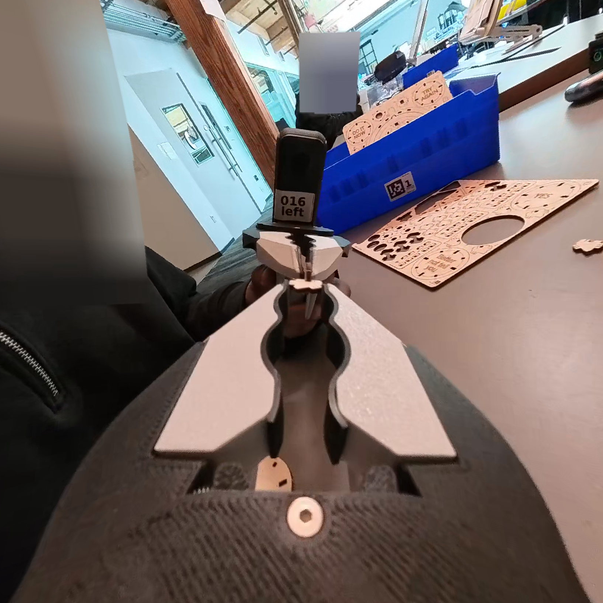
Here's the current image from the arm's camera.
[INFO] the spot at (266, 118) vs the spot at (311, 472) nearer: The spot at (311, 472).
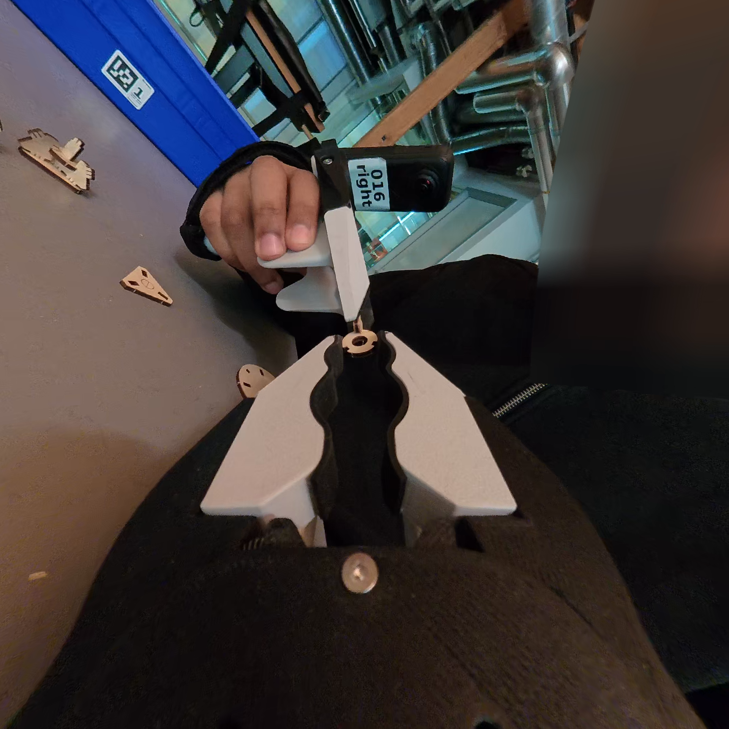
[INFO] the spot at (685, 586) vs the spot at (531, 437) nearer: The spot at (685, 586).
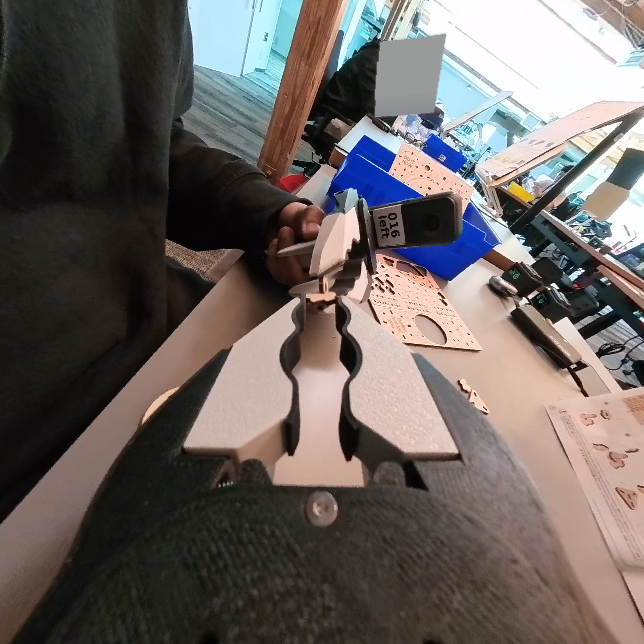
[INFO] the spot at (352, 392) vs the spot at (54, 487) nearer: The spot at (352, 392).
